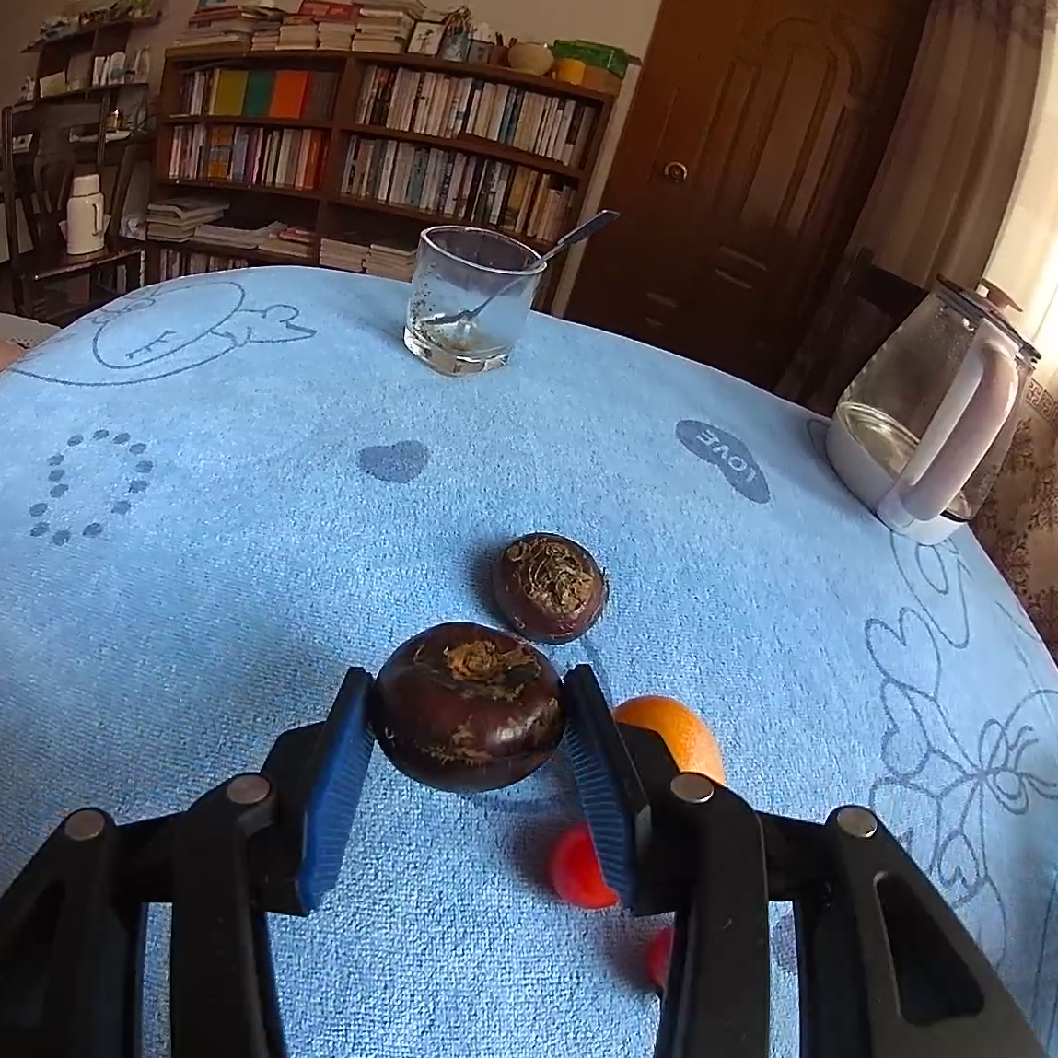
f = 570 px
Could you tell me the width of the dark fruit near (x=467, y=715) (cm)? 4 centimetres
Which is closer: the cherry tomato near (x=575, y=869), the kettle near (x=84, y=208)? the cherry tomato
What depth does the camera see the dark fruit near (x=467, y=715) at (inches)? 4 inches
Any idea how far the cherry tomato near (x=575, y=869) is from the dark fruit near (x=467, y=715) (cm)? 6 centimetres
